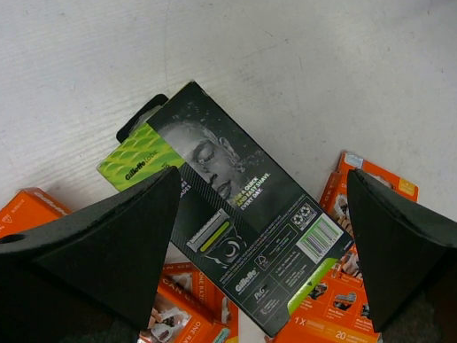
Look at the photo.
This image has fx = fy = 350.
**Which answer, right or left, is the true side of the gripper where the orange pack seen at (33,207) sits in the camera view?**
left

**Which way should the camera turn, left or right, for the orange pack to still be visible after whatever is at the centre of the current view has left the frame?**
left

